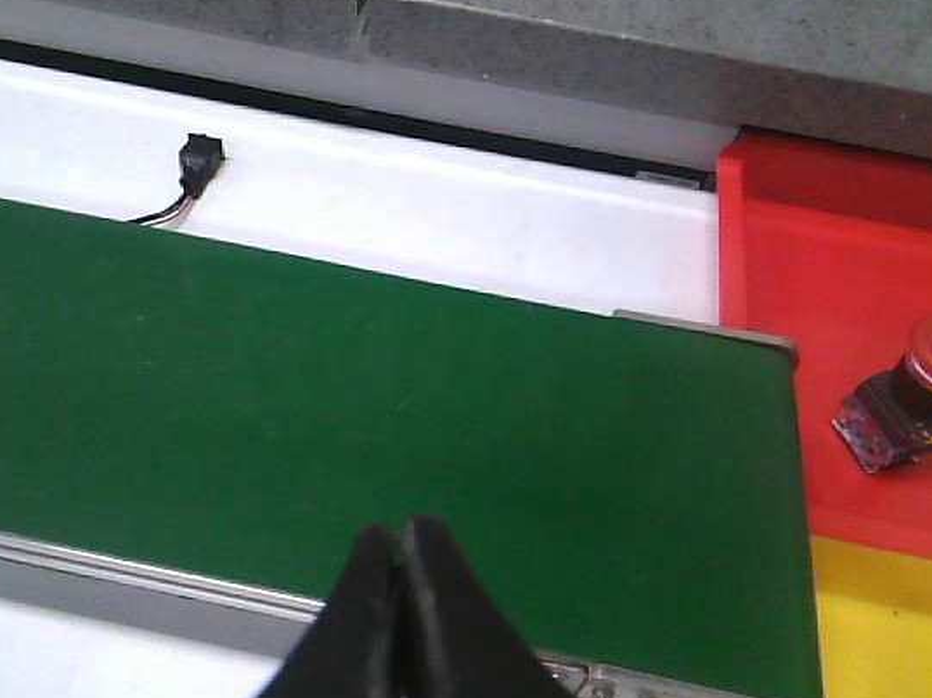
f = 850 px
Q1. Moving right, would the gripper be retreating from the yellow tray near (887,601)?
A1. no

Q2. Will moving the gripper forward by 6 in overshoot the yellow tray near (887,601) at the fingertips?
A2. no

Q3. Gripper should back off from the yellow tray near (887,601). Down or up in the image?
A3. up

